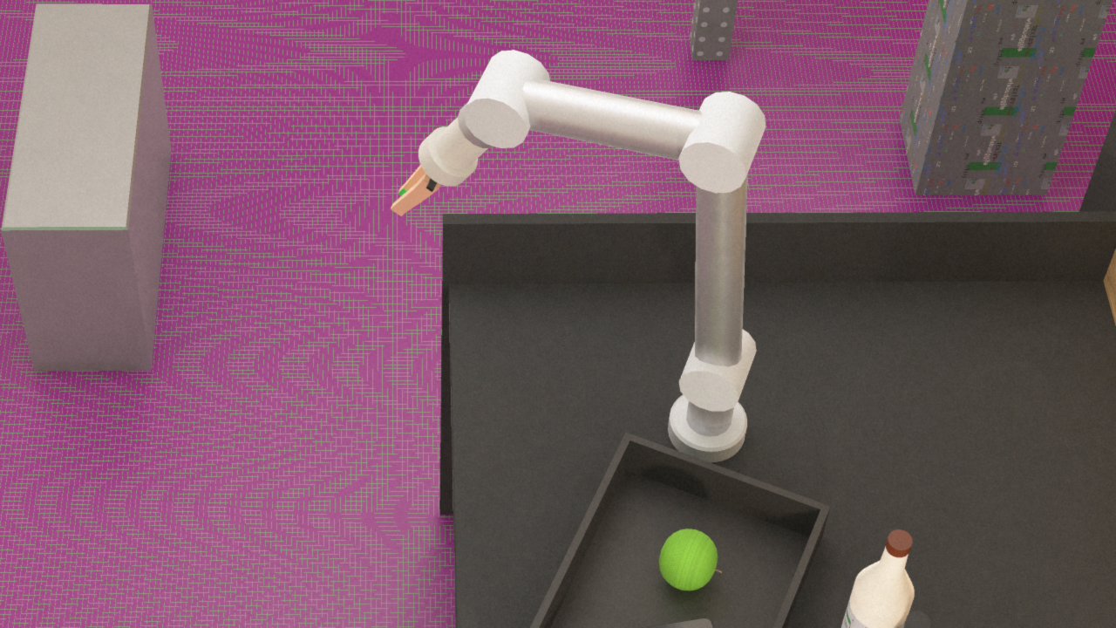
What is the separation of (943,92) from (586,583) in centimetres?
152.5

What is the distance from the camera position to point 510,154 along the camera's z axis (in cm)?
422.3

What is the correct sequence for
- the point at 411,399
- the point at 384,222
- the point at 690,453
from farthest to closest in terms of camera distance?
1. the point at 384,222
2. the point at 411,399
3. the point at 690,453

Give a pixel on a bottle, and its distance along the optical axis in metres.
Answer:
(882, 589), 2.629 metres

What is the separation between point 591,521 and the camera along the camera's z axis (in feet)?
9.354

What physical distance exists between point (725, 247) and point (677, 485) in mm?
429

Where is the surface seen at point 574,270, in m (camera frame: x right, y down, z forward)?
(0.024, -0.065, 3.180)

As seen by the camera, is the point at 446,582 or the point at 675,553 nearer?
the point at 675,553

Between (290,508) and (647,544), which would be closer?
(647,544)

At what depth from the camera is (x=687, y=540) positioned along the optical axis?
2822 millimetres

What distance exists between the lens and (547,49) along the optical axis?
4.419 metres

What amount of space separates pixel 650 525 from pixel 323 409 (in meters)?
1.040

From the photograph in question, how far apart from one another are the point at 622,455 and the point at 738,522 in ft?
0.616

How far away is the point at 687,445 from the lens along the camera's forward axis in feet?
9.800

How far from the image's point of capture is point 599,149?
424.4 cm

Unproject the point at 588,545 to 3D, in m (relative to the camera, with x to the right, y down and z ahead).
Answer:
(0.041, 0.317, 2.892)

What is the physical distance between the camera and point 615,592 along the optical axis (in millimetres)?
2860

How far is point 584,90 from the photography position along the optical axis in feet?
8.645
